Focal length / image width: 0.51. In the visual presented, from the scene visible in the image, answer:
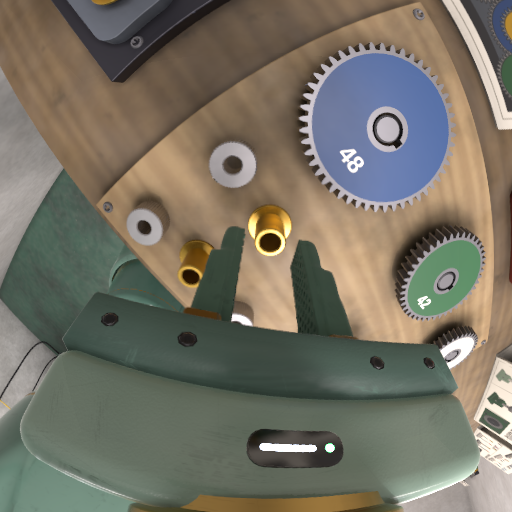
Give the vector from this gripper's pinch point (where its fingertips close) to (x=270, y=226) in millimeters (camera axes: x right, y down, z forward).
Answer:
(1, -13, -1)

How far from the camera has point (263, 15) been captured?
11.3 centimetres

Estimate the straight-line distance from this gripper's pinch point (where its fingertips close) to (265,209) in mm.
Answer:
30

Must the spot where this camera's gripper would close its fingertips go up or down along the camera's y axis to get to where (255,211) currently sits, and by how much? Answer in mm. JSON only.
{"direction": "up", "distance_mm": 25}

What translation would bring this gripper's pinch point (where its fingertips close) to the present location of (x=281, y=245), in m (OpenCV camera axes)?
(0.008, -0.002, 0.002)

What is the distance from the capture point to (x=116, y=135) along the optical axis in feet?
0.512

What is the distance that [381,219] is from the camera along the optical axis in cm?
17.0

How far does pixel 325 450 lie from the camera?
1.51 inches

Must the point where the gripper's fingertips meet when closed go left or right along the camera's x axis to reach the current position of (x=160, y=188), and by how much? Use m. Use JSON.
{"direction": "left", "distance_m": 0.073}

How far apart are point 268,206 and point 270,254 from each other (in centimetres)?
3.3

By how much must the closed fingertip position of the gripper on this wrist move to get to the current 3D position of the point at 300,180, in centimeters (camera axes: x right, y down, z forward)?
(2.1, -4.4, 0.7)

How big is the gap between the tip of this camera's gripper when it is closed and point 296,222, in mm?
36

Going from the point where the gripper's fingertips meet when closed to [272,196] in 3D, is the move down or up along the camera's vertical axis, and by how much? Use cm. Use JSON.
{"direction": "up", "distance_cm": 3.4}

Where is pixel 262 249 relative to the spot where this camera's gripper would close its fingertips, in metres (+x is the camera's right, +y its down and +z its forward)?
(-0.004, 0.001, 0.004)

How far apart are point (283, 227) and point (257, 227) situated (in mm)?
17

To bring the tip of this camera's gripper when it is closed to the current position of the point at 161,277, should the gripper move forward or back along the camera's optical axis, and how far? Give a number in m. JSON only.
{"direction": "forward", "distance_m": 0.053}

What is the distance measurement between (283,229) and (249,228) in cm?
2.7

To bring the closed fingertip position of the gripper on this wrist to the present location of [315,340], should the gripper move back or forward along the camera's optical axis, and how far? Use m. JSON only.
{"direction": "back", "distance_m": 0.087}

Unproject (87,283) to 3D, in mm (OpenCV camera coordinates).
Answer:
(-1042, 170, 1362)

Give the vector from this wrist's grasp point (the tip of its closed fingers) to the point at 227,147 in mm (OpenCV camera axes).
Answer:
(-23, -56, -17)
